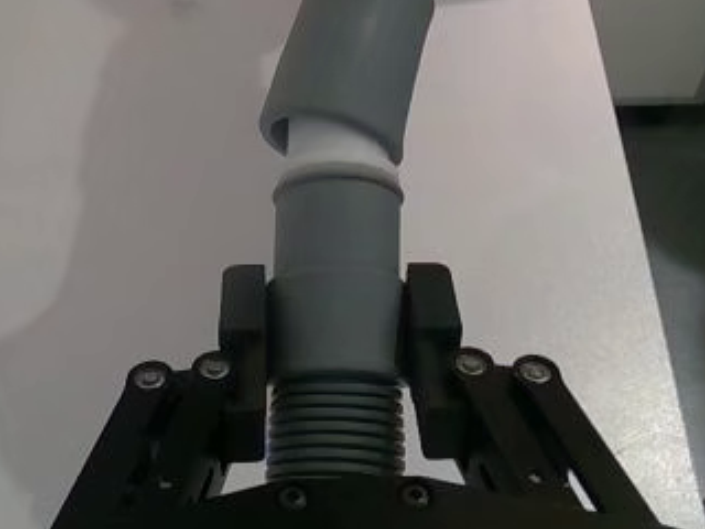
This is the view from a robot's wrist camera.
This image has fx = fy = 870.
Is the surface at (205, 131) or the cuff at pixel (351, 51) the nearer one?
Closer: the cuff at pixel (351, 51)
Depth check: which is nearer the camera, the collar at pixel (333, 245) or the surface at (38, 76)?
The collar at pixel (333, 245) sits closer.
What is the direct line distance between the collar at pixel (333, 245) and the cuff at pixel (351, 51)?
Best guess: 4.6 cm.
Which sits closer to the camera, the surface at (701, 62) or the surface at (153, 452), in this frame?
The surface at (153, 452), by the look of it.
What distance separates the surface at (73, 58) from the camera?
39.2 cm from the camera.
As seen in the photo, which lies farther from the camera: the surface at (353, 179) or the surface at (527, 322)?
Probably the surface at (527, 322).
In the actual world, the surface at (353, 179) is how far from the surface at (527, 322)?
Best guess: 16.7 cm.
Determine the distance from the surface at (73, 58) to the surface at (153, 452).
Best guess: 29.2 cm.
